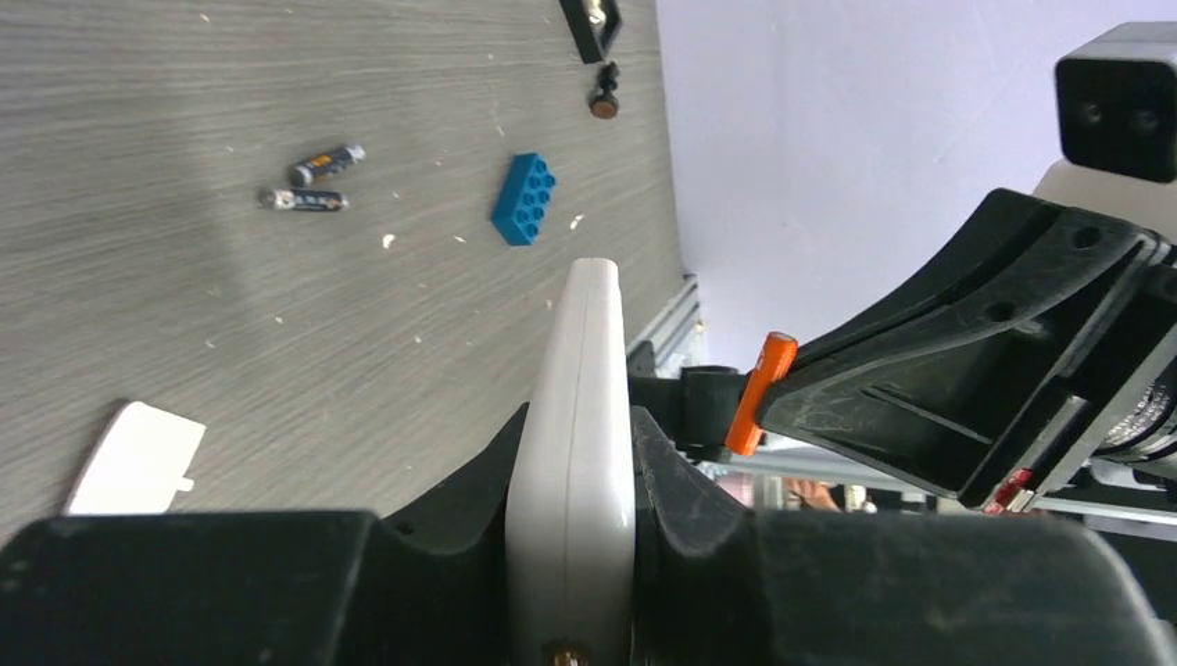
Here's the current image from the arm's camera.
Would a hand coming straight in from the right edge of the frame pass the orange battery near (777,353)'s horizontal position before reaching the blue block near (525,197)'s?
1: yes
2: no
1
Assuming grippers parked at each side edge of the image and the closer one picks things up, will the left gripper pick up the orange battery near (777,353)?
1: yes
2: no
2
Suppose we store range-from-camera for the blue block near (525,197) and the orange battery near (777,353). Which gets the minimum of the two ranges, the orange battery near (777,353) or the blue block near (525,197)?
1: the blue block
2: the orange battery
2
